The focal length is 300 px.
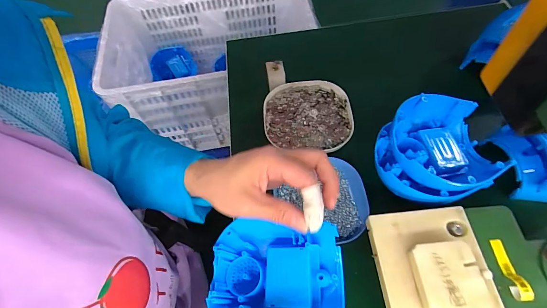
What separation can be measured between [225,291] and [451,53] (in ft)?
1.740

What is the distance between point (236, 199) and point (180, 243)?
235mm

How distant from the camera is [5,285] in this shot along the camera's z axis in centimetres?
18.2

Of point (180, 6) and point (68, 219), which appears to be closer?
point (68, 219)

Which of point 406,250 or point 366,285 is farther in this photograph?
point 366,285

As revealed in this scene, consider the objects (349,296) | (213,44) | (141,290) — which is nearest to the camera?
(141,290)

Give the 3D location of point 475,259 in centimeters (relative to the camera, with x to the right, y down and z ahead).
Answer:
(20.2, 10.6, 29.6)

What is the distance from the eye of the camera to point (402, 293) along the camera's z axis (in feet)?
1.001

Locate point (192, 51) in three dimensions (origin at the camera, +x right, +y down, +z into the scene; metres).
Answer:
(-0.267, -0.339, 0.979)

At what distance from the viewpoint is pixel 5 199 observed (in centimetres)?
18.6

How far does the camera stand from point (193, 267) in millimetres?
474

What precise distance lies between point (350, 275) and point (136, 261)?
268mm

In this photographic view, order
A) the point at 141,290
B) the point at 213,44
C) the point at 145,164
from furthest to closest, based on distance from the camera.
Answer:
the point at 213,44
the point at 145,164
the point at 141,290

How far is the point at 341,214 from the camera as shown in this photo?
0.420 metres

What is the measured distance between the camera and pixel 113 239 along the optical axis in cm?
24.6

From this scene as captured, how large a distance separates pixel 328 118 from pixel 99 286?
0.374 metres

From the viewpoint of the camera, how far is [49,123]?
239mm

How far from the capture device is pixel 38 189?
0.205 m

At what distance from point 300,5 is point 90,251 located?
83.7 cm

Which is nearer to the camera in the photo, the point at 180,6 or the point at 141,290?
the point at 141,290

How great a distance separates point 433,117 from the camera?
41.4 cm

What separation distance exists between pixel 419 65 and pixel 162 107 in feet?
1.903

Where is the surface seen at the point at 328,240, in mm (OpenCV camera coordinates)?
(60, 94, 323)
